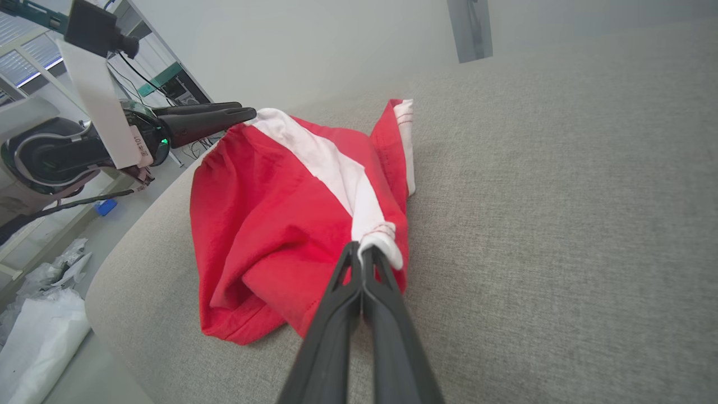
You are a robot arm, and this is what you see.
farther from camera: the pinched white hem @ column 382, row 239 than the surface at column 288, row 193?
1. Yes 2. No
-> 2.
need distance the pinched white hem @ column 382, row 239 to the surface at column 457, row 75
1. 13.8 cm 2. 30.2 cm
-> 2.
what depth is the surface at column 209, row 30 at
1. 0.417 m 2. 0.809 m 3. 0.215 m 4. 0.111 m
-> 2.
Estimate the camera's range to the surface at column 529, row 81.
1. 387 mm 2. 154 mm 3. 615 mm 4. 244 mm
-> 4.
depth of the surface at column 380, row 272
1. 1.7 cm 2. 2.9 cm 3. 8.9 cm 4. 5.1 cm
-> 3.
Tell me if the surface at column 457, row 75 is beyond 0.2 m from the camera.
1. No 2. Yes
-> 2.
